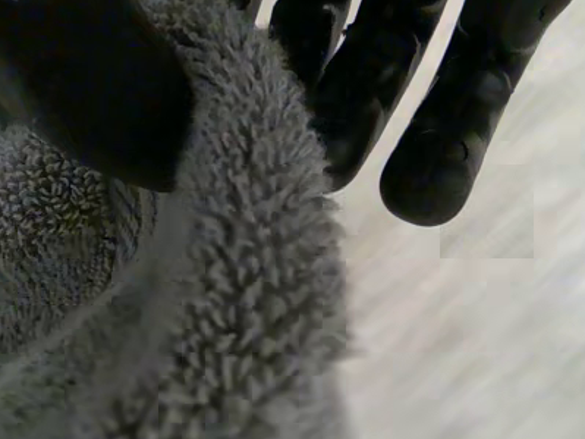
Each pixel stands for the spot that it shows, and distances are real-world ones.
What's the as-the-crow-flies distance from pixel [346, 229] to pixel [415, 301]? Roughly is fine. Say it as you would aloud. Answer: ten centimetres
What's the camera's distance to pixel [466, 345]? Roughly is fine. Say it as you would aloud. Answer: fifty-one centimetres
Find the distance between pixel [552, 372] and pixel [481, 184]. Roughly is fine. Say it as you would aloud. Answer: eighteen centimetres
What's the z-distance of pixel [552, 372] from the camera? Roughly is fine. Say it as you would aloud. Answer: forty-eight centimetres
How far is pixel [481, 184] from where the picture was taken? Roughly is fine. Say it as you would aloud. Answer: fifty-seven centimetres
Please report the distance between the lens and pixel [546, 179]. Roughly is fine. Say it as you would aloud. Answer: fifty-five centimetres
